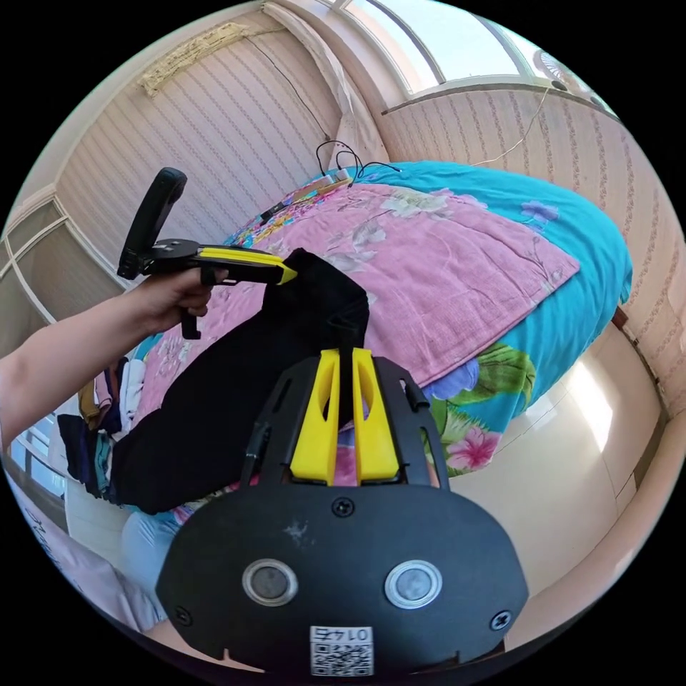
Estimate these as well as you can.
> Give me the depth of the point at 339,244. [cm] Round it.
~32 cm.
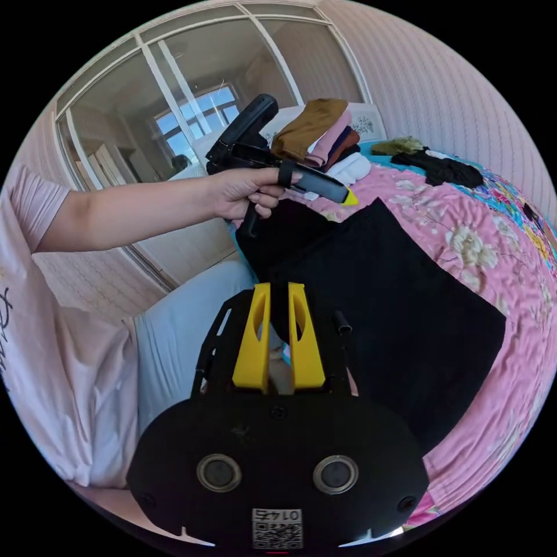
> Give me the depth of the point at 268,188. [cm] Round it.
~20 cm.
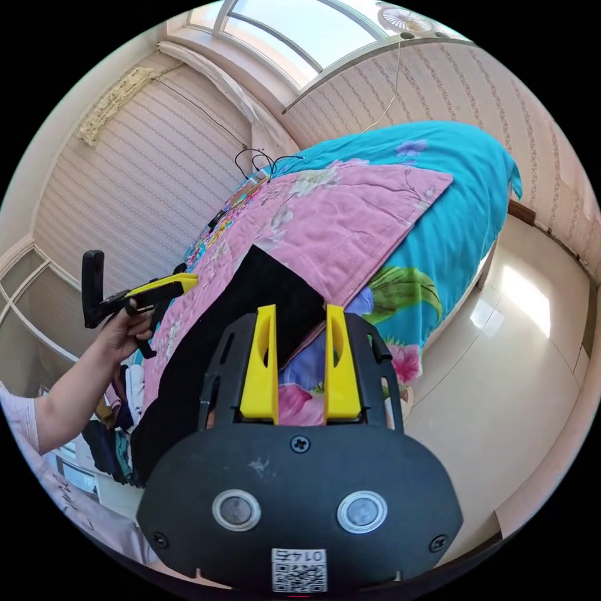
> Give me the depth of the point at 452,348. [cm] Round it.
~43 cm.
